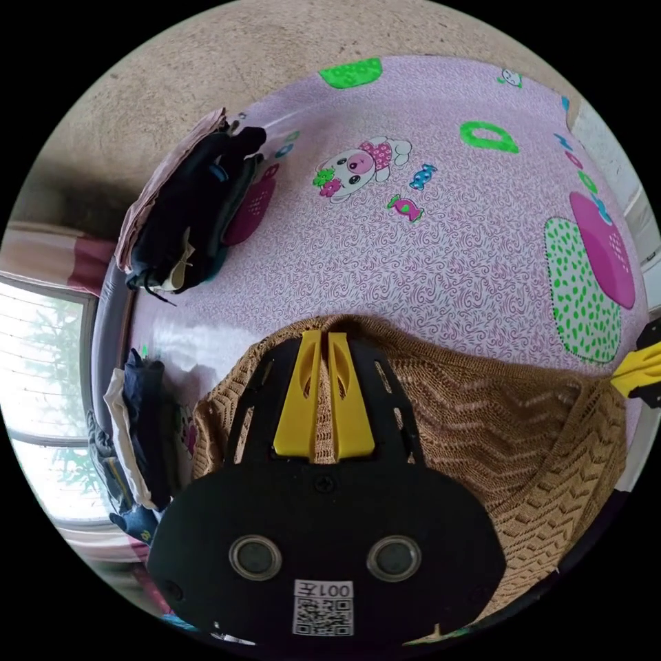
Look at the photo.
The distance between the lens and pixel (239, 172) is 255 mm.
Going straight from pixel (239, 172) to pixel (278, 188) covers 98 mm.
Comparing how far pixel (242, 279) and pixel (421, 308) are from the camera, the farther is pixel (242, 279).
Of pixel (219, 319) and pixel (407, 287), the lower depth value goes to pixel (407, 287).
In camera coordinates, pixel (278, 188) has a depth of 258 mm.
